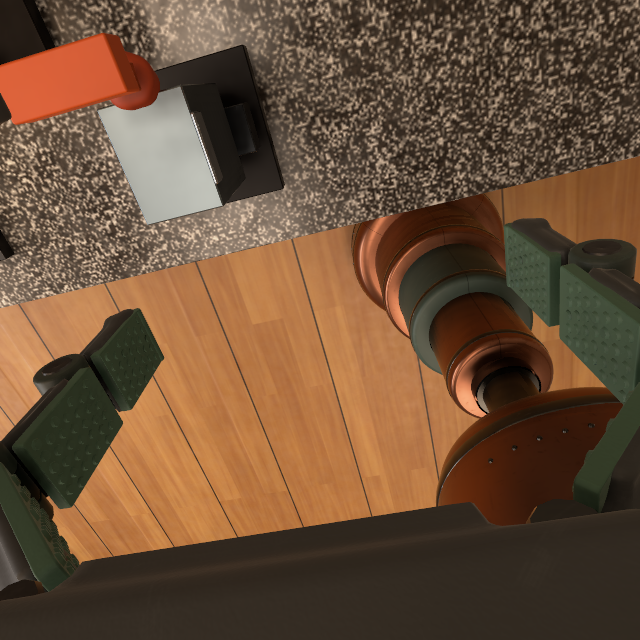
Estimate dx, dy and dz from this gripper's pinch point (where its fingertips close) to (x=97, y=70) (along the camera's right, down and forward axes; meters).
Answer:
(-0.151, -0.160, 0.130)

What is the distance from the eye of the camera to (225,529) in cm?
250.0

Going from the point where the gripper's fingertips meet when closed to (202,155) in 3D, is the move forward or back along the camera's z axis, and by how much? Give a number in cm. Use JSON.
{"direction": "forward", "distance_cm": 28.2}

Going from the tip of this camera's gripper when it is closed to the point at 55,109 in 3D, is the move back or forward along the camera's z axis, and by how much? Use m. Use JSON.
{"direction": "forward", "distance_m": 0.142}

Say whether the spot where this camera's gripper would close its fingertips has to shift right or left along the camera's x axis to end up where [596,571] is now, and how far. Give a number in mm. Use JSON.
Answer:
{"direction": "right", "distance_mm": 23}

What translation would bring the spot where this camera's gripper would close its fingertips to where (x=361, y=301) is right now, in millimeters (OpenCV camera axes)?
(169, -66, 1632)

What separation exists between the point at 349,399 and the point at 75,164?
1583mm

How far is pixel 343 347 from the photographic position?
6.263ft

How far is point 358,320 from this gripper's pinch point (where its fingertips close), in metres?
1.682

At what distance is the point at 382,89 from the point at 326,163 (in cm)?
12.6

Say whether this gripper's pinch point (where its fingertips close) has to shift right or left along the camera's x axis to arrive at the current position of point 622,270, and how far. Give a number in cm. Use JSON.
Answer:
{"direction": "right", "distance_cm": 7.9}

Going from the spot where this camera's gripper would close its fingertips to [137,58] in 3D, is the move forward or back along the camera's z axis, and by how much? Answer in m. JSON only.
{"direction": "forward", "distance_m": 0.235}

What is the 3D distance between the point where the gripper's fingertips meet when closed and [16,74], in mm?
292

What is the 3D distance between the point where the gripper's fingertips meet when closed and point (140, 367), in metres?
0.072

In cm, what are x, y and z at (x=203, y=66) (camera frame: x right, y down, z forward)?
(-15.4, -33.5, 58.6)

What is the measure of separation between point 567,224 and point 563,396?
4.237ft

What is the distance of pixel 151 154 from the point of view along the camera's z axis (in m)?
0.452

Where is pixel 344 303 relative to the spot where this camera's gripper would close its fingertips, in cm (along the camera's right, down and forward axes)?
(10.0, -5.8, 163.7)

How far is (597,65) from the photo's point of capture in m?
0.602

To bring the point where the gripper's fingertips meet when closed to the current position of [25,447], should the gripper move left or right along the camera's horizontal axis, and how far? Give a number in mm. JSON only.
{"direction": "left", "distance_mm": 73}
